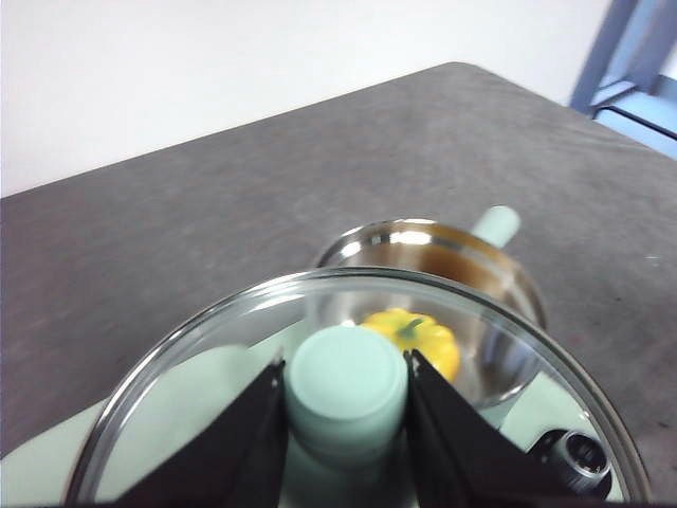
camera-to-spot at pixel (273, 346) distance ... 167 millimetres
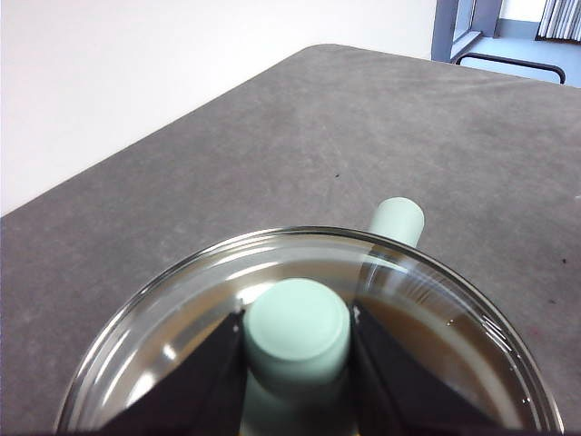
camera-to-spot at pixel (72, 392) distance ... 139 millimetres
